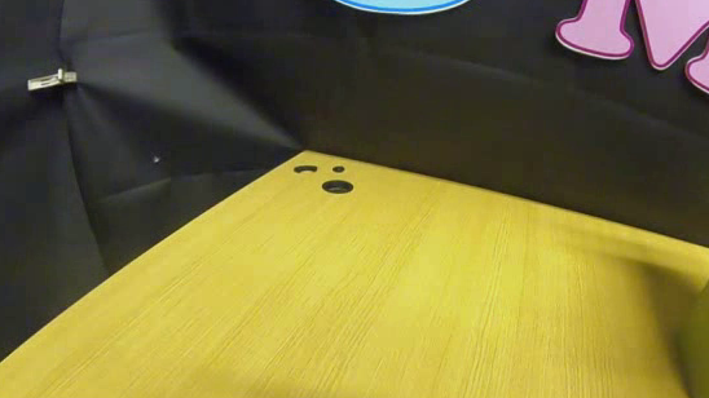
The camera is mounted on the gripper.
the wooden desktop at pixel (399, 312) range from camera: 44.6 cm
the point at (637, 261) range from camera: 57.3 cm
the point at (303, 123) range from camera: 78.4 cm
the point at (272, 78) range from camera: 73.9 cm
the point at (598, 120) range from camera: 56.6 cm
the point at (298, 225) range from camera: 61.3 cm
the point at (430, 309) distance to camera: 45.4 cm
